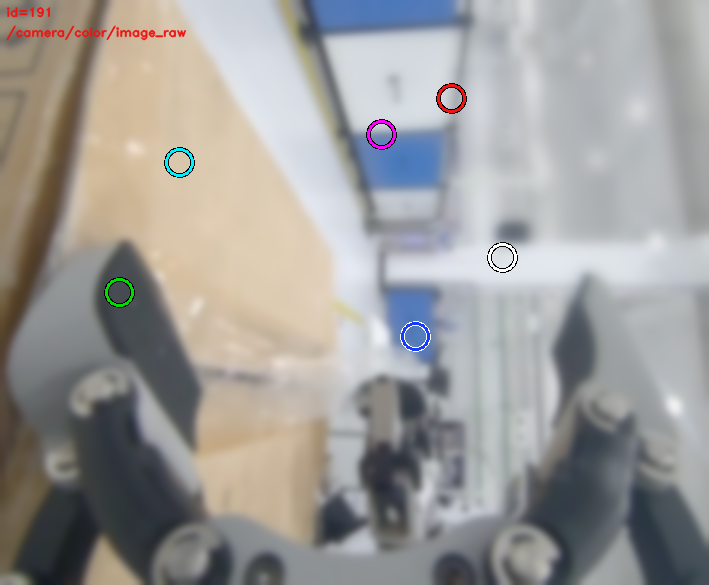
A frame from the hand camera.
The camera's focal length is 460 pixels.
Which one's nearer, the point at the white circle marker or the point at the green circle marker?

the point at the green circle marker

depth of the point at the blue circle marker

roughly 7.49 metres

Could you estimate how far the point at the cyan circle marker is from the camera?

roughly 0.14 metres

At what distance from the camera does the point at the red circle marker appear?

roughly 3.54 metres

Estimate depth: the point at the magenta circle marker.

roughly 4.13 metres

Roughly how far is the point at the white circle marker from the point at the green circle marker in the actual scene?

roughly 7.31 metres

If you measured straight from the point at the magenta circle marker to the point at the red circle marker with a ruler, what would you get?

roughly 0.80 metres

